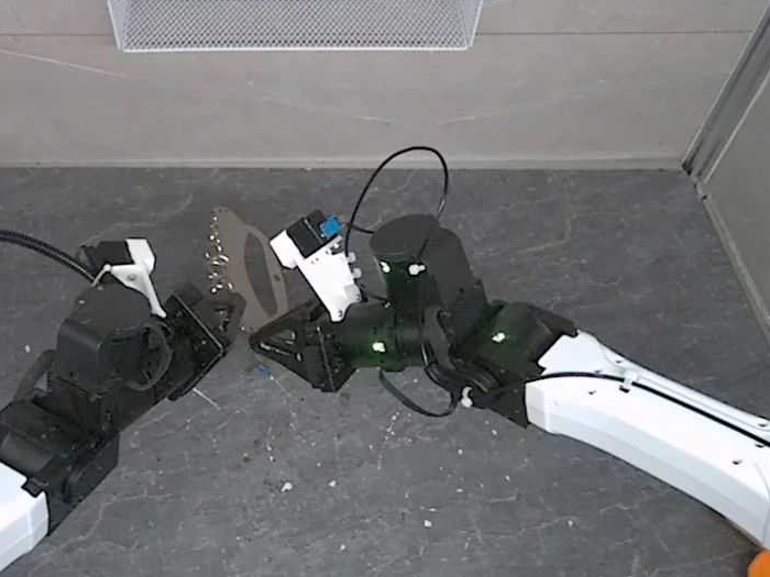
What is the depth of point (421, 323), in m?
0.614
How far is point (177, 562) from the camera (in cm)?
86.1
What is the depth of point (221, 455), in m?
0.936
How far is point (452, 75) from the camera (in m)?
1.133
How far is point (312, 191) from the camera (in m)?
1.200
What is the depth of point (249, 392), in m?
0.987
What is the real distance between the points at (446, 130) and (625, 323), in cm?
37.6
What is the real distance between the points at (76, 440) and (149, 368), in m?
0.077
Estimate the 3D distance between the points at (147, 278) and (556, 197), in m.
0.725
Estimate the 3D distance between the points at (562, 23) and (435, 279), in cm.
62.4
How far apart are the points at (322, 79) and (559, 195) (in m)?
0.396
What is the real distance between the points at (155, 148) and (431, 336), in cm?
73.4
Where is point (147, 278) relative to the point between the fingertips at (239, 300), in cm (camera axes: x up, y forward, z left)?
2.4, -6.2, 7.8
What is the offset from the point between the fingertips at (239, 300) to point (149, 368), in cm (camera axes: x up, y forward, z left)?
-3.9, -16.2, 6.0
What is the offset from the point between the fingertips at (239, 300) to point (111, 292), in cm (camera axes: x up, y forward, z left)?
2.0, -17.6, 8.6
